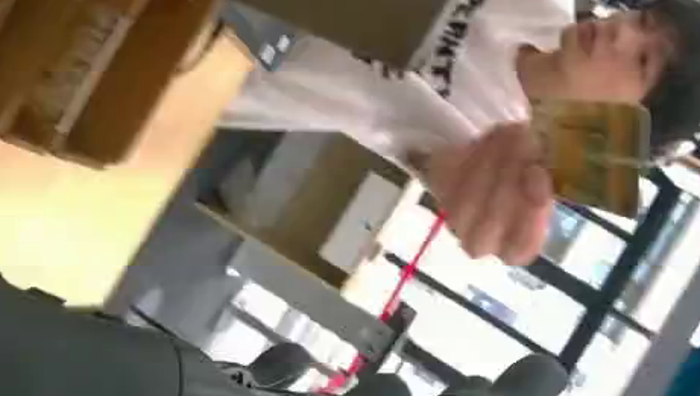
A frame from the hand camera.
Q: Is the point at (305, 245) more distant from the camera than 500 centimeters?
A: No
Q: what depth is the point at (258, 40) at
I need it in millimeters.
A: It's about 710 millimeters away.
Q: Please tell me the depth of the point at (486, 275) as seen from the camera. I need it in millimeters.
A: Roughly 4865 millimeters.
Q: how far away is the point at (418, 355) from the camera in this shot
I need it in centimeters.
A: The camera is 497.2 centimeters from the point at (418, 355).
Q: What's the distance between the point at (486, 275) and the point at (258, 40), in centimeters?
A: Roughly 436.8 centimeters.
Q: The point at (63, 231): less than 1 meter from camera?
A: Yes
